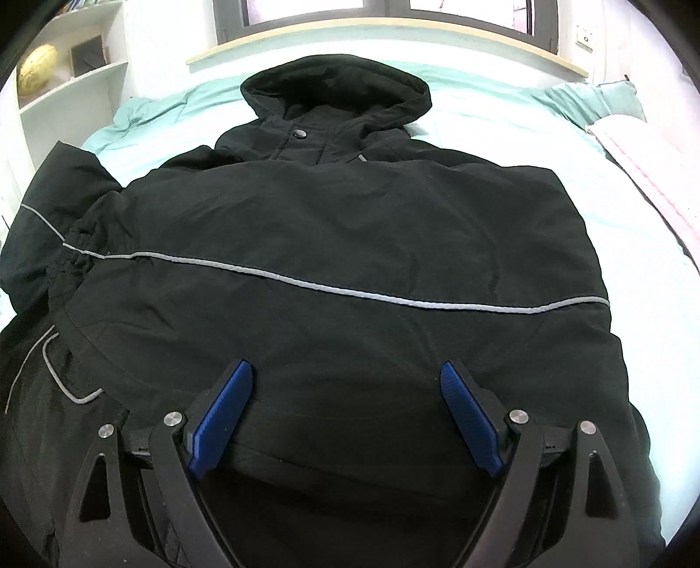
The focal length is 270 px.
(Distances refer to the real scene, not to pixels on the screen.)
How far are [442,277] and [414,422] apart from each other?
71 millimetres

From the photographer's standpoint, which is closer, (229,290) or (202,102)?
(229,290)

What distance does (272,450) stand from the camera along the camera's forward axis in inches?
3.70

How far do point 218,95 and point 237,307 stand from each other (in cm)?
80.3

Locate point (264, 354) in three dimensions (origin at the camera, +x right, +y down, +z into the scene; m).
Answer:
(-0.039, 0.028, 0.120)

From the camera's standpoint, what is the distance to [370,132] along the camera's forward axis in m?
0.250

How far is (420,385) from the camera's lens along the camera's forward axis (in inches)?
4.26

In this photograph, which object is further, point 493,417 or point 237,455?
point 237,455

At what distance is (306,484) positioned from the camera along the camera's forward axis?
8.6cm

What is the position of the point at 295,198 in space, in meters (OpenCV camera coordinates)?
(-0.032, -0.059, 0.158)

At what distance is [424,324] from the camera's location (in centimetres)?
12.2

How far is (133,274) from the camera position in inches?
5.78

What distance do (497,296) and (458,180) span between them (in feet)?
0.263

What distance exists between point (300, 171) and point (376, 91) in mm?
231

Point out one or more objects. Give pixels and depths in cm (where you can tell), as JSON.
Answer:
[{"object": "pink blanket", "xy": [647, 161]}, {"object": "sleeve", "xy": [47, 205]}, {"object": "mint-green bedcover", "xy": [502, 130], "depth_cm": 33.1}, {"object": "large black hooded jacket", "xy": [341, 227], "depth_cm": 14.8}]

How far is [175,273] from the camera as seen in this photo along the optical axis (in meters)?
0.142

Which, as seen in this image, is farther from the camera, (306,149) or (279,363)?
(306,149)

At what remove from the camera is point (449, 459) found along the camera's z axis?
8.7cm
